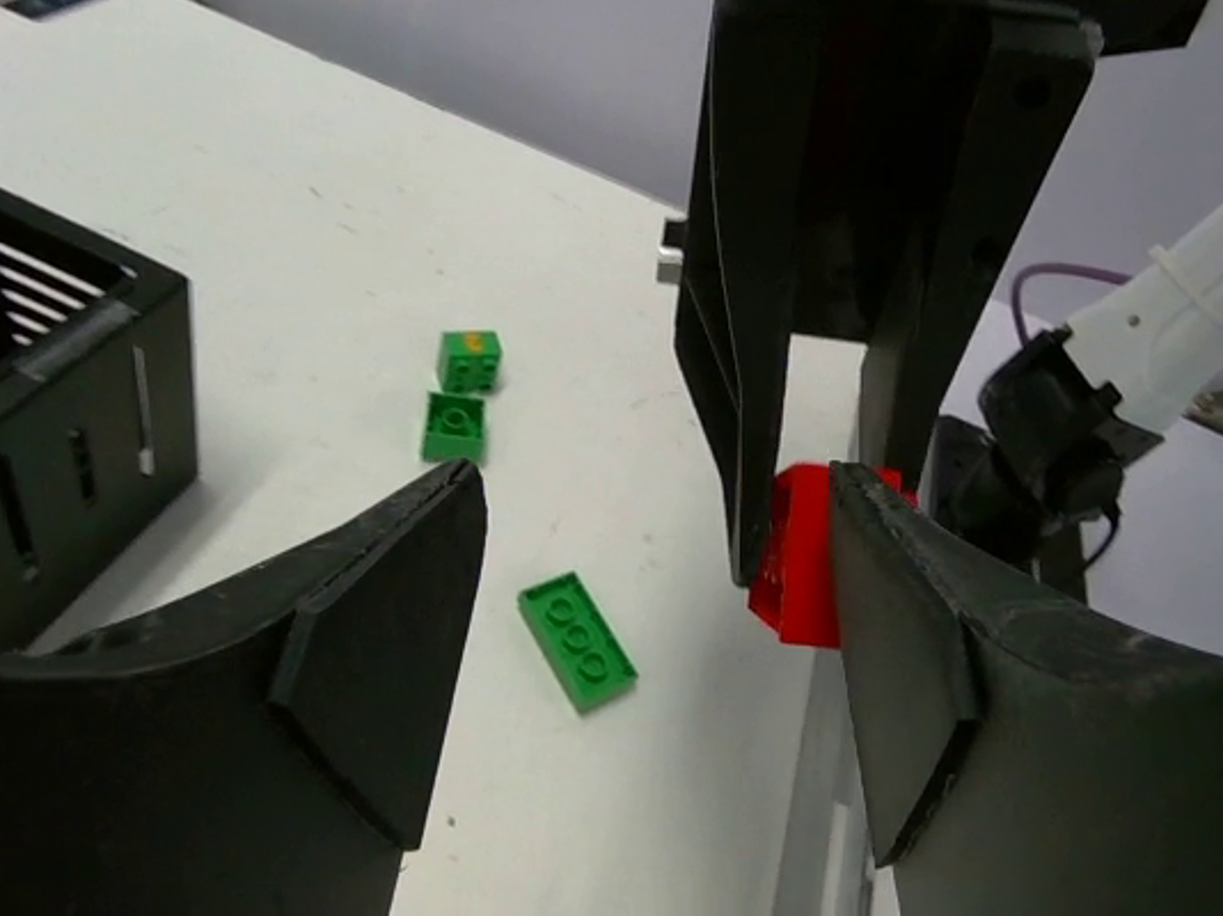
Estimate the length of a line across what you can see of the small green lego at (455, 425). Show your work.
True size ≈ 3.1 cm
Edge pixels: (427, 425), (484, 425)
Size in the image = 484 − 427 = 57 px
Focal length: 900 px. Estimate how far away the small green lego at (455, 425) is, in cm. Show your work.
Distance = focal length × true size ÷ size in the image = 900 × 3.1 ÷ 57 = 48.9 cm
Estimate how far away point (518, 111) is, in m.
0.792
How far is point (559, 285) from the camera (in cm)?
63.1
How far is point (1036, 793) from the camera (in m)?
0.061
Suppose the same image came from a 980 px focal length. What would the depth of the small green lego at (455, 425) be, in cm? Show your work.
Distance = focal length × true size ÷ size in the image = 980 × 3.1 ÷ 57 = 53.3 cm
